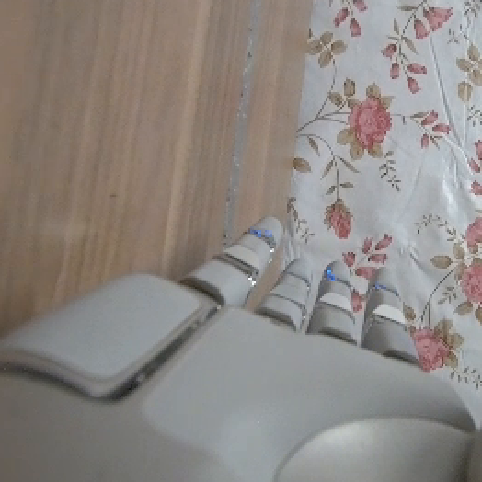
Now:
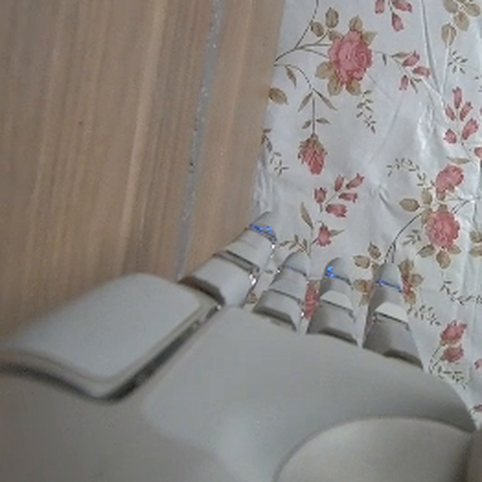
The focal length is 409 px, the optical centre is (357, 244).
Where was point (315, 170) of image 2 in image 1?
[342, 234]
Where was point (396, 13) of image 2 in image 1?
[411, 77]
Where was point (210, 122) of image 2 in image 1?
[241, 192]
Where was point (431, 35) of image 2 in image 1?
[448, 94]
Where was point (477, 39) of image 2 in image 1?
out of view
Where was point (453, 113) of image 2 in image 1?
[477, 165]
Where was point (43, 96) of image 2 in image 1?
[73, 164]
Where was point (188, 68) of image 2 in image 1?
[220, 138]
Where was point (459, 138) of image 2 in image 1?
out of view
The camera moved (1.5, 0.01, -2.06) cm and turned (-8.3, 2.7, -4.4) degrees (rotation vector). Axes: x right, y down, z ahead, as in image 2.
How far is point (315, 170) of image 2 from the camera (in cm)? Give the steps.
Match in image 1: (342, 234)
Lens distortion: small, but non-square pixels can throw off triangulation
Estimated depth ≈ 54.3 cm
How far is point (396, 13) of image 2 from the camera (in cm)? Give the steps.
Match in image 1: (411, 77)
Lens distortion: small, but non-square pixels can throw off triangulation
Estimated depth ≈ 53.0 cm
